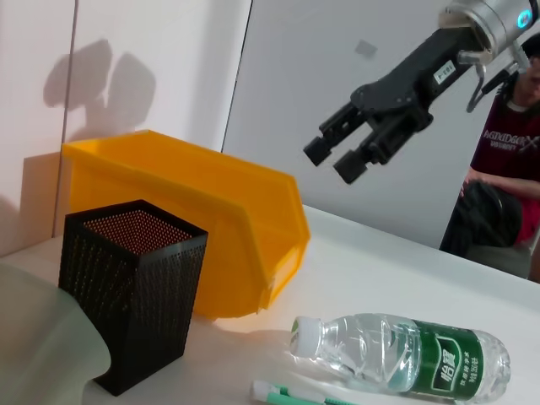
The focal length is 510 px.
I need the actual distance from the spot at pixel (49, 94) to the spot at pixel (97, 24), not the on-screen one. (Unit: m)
0.090 m
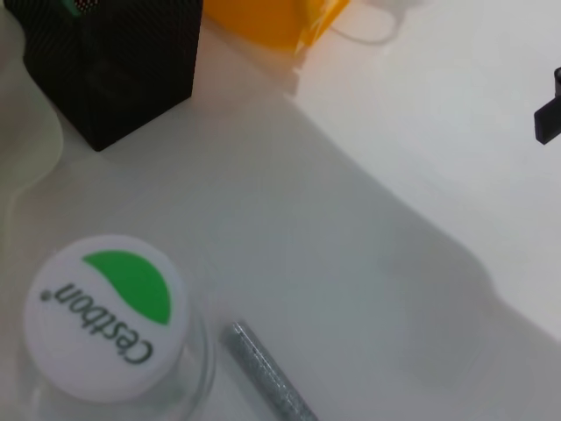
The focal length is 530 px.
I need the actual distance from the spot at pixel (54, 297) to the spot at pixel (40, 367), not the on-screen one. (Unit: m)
0.013 m
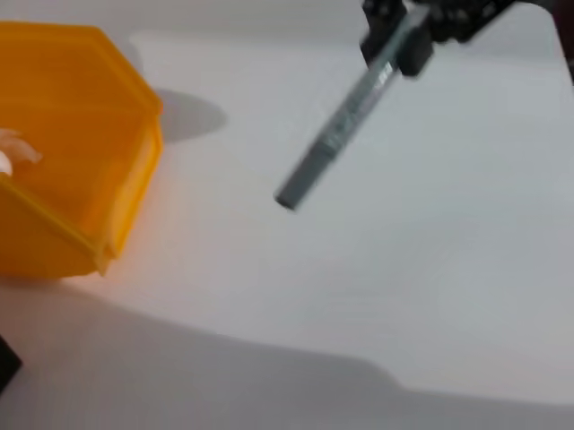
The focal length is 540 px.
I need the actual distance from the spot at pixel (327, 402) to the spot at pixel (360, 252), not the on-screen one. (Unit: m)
0.114 m
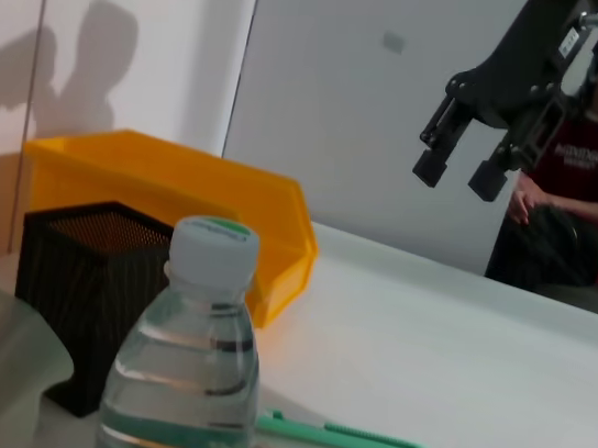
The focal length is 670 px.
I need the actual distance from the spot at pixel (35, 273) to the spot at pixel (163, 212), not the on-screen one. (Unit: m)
0.112 m
